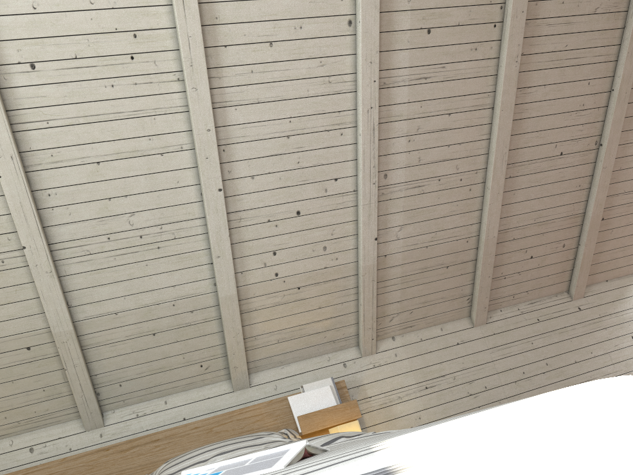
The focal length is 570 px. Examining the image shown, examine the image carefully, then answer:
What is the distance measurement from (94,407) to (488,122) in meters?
1.93

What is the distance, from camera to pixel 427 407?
98.5 inches

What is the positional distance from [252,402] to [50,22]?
1.53 meters

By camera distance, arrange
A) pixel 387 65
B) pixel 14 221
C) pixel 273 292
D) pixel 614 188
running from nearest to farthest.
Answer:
pixel 14 221
pixel 387 65
pixel 273 292
pixel 614 188

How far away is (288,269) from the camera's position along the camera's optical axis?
7.46ft

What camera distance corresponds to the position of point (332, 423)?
2197 mm

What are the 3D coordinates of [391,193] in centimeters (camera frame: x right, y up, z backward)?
(30, 18, -232)

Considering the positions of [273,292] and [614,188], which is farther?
[614,188]

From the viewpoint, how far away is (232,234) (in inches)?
83.9

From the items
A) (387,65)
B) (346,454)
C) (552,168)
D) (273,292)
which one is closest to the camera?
(346,454)

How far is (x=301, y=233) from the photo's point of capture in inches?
88.0

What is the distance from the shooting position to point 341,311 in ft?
8.02

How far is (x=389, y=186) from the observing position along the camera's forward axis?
230cm

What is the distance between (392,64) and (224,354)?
129 cm

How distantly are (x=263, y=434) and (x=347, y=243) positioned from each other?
2.73 feet

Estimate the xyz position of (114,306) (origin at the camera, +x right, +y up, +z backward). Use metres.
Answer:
(-0.74, -0.25, -2.06)

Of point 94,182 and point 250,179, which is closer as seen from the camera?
point 94,182

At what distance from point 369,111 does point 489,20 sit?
1.87 ft

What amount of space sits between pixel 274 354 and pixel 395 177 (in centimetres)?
90

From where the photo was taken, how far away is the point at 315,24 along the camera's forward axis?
6.48 ft

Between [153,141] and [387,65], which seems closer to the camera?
[153,141]

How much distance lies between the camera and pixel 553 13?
90.2 inches

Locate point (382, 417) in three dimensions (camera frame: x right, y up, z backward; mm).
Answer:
(292, -798, -2438)
